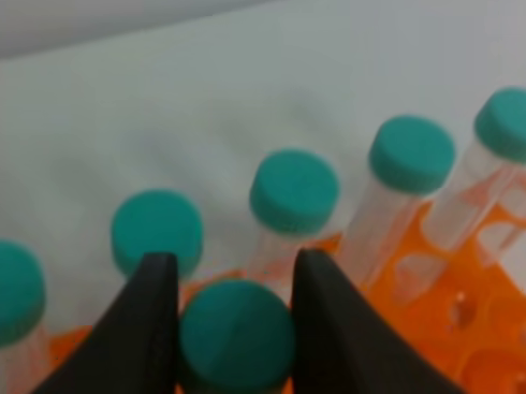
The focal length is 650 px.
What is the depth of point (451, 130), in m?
0.326
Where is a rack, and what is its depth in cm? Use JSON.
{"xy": [477, 307], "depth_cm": 21.5}
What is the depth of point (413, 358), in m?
0.086
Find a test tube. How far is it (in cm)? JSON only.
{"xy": [236, 336], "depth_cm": 10.6}
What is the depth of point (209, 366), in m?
0.102
